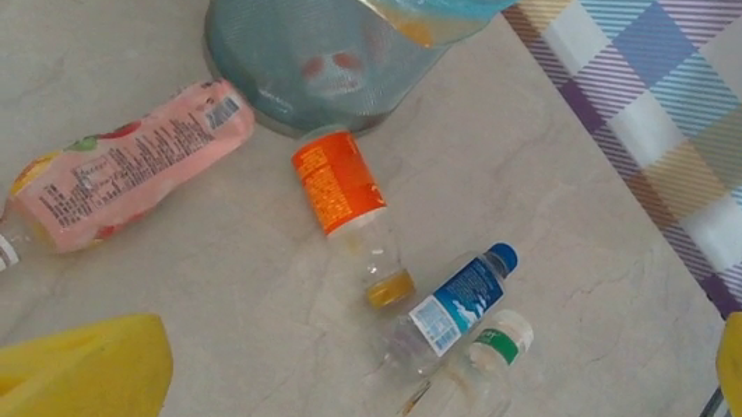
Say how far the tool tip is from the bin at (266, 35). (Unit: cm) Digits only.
38.1
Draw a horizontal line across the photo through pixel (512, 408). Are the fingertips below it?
no
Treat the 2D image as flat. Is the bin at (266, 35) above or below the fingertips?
above
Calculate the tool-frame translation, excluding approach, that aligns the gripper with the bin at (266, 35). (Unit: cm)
left by 13.6, down by 4.6
